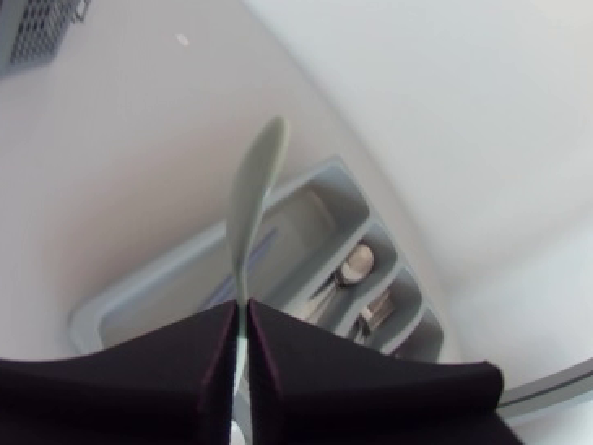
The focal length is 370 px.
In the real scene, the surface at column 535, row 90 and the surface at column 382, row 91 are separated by 288 mm, point to point.
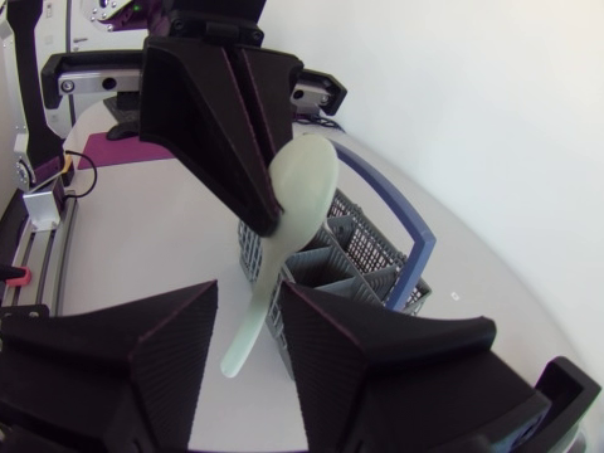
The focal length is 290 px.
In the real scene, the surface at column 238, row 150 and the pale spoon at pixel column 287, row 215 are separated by 27 mm, point to point.
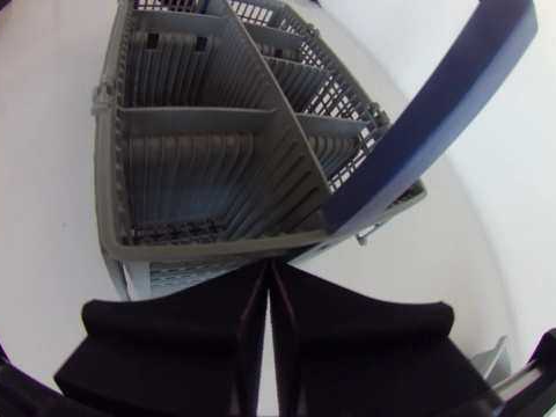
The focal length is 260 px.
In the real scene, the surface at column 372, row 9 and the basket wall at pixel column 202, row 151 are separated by 766 mm, point to point.
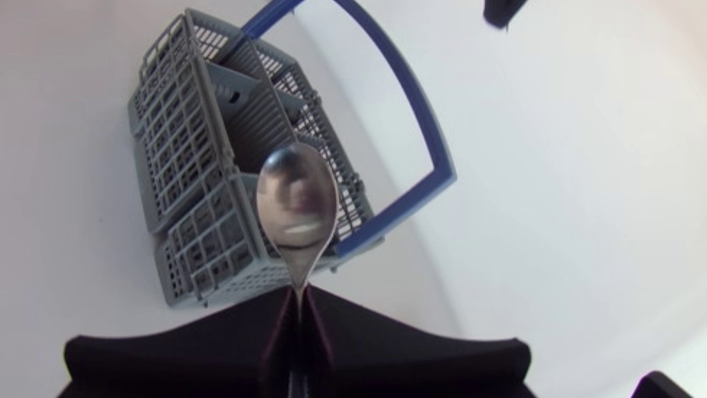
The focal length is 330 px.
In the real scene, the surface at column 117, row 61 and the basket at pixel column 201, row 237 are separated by 254 mm, point to point.
